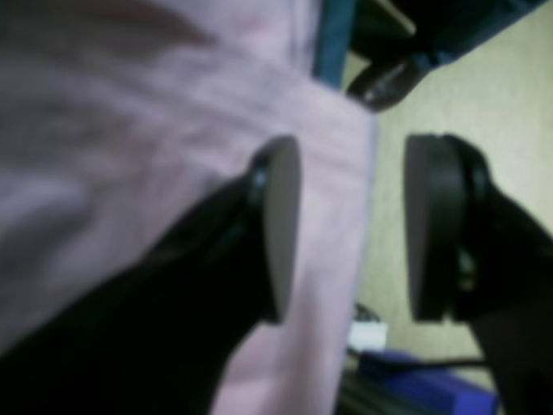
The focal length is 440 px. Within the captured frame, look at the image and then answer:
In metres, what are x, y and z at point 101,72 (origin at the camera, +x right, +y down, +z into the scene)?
(-0.047, -0.037, 0.133)

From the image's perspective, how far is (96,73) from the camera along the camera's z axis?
132mm

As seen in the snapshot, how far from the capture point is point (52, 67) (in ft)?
0.423

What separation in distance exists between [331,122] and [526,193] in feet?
3.934

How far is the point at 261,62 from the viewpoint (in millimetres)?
149

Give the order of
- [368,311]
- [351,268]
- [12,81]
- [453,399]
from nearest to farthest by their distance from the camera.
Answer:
[12,81] → [351,268] → [453,399] → [368,311]

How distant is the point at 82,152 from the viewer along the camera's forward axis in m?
0.131

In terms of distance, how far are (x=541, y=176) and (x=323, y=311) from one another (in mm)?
1259

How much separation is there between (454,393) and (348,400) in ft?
0.229

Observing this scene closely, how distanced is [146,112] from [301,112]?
0.167 feet

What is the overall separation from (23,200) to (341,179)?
98 mm

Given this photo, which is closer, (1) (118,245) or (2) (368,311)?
(1) (118,245)

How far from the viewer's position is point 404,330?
3.312 ft

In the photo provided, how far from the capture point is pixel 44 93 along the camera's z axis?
0.421ft

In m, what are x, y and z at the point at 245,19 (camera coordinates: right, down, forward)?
(-0.009, -0.061, 0.148)

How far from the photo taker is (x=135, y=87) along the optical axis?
0.444 ft

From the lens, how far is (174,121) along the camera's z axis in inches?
5.42

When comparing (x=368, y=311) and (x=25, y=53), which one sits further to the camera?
(x=368, y=311)

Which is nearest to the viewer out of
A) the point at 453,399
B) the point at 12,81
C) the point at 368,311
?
the point at 12,81

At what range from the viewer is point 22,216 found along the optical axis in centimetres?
12.6

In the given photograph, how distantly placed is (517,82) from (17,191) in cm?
133.2

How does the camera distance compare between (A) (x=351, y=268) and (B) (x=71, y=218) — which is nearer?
(B) (x=71, y=218)

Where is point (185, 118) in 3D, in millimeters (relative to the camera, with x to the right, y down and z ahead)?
(-26, -26, 139)
